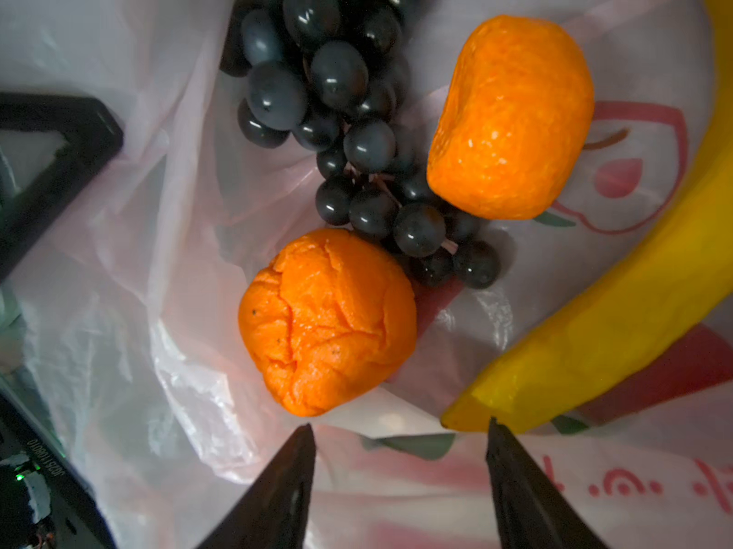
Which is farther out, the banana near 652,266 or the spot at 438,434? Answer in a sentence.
My answer is the spot at 438,434.
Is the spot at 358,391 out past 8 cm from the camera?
yes
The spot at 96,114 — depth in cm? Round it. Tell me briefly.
Around 10 cm.
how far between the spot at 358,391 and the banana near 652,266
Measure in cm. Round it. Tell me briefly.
Best guess: 10 cm.
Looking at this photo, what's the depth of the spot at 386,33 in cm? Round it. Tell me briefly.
10 cm, roughly.
